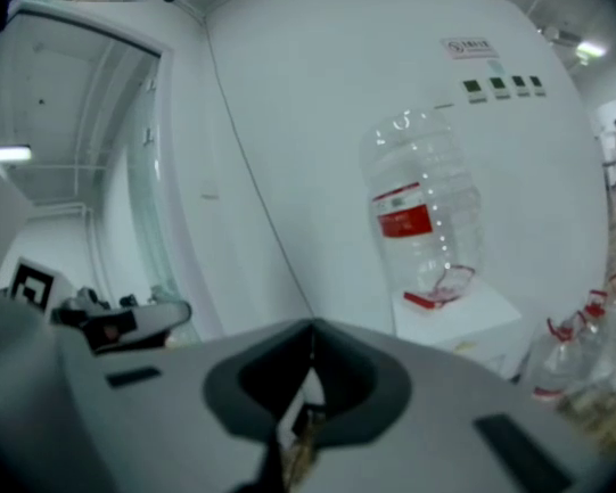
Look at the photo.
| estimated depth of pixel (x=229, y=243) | 76 cm |
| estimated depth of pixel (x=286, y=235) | 66 cm |
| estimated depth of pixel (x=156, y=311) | 13 cm |
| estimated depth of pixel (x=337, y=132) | 52 cm |
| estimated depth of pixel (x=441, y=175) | 25 cm |
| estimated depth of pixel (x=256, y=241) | 72 cm |
